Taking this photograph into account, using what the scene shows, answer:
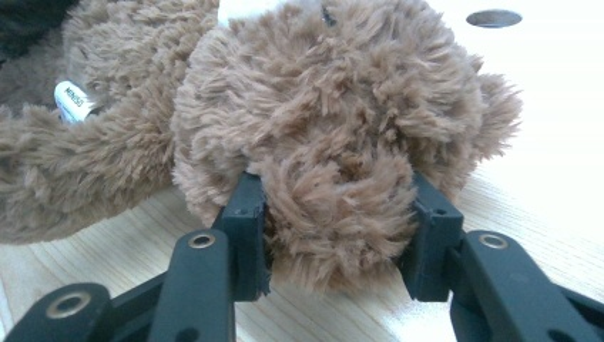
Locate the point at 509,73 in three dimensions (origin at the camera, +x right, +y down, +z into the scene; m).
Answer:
(0.163, -0.076, 0.241)

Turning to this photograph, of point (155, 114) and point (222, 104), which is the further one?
point (155, 114)

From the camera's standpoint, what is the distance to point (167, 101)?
0.471 ft

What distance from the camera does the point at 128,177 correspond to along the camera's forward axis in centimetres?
12.1

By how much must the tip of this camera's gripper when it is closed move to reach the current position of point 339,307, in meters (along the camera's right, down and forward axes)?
(0.008, 0.054, 0.026)

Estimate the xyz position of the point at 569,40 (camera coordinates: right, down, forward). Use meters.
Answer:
(0.226, -0.110, 0.260)

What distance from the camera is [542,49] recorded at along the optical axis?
258 mm

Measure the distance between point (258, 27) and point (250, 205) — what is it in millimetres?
52

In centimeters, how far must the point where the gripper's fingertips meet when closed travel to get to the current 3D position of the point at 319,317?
6.3

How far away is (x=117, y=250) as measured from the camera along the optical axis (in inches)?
7.05

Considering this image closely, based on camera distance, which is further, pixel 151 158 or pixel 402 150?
pixel 151 158

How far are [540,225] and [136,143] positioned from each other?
187mm

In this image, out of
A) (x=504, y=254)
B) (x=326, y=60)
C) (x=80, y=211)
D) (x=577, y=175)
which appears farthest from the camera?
(x=577, y=175)

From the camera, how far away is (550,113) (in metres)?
0.202

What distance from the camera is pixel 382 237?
0.251ft

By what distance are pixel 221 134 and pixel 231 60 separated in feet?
0.074

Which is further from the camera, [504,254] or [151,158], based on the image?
[151,158]

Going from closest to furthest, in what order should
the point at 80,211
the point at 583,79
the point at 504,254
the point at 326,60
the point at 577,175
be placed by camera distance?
the point at 504,254
the point at 326,60
the point at 80,211
the point at 577,175
the point at 583,79

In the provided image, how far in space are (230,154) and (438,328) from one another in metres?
0.109

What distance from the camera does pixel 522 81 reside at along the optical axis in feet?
0.756

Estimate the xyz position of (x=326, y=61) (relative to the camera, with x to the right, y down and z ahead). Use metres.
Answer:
(0.007, -0.030, 0.086)

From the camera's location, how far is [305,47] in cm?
8.7

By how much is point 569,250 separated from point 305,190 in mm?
135

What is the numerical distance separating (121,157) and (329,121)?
0.084 meters

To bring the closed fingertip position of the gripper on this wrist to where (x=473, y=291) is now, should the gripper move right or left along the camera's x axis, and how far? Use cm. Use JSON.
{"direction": "right", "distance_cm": 2.5}

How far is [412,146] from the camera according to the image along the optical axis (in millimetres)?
86

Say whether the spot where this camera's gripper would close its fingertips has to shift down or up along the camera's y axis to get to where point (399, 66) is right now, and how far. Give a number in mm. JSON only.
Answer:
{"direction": "up", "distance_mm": 35}
